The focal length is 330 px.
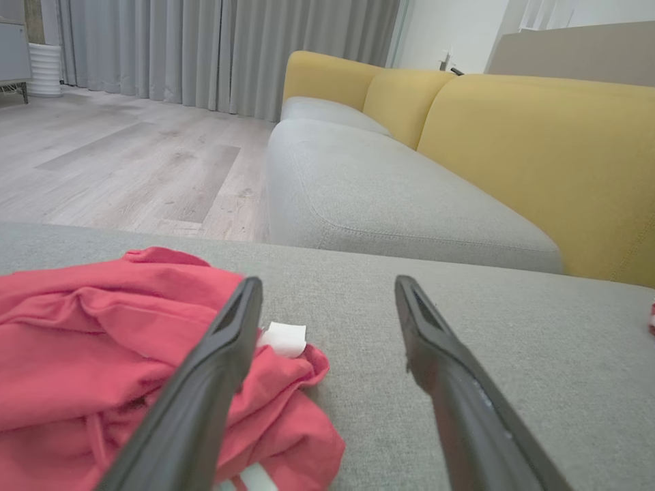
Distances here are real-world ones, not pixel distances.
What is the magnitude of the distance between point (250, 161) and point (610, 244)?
171.3 cm

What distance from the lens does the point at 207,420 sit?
62 mm

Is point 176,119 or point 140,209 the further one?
point 176,119

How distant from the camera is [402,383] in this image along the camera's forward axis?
8.11 inches

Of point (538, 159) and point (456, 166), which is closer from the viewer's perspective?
point (538, 159)

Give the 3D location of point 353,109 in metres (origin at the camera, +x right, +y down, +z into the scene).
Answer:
(0.186, -0.955, 2.382)

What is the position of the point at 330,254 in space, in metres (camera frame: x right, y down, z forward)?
(0.004, 0.010, 0.368)

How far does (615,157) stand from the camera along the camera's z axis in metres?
0.655

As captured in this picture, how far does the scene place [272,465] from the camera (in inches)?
5.39

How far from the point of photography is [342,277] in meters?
0.320

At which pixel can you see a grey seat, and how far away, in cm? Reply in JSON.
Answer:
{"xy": [367, 191], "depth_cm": 65.7}

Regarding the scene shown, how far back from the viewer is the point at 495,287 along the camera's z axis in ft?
1.188

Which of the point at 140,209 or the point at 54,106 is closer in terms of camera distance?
the point at 140,209

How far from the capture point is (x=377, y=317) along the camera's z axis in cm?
26.5

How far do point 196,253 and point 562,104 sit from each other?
0.930 meters

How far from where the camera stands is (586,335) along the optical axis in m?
0.300

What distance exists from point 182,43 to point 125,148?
186.9 cm

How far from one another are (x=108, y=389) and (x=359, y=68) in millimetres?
2802
